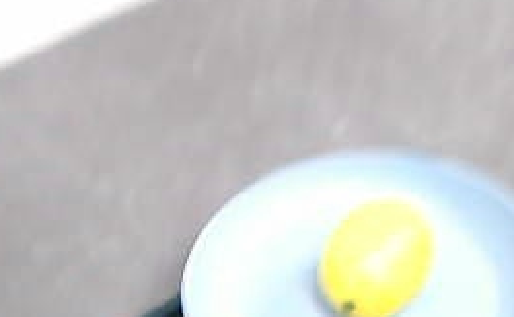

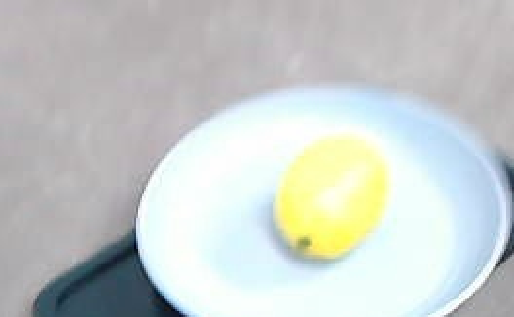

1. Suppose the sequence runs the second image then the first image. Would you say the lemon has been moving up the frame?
no
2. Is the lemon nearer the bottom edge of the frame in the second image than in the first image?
no
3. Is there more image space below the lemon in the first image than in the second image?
no
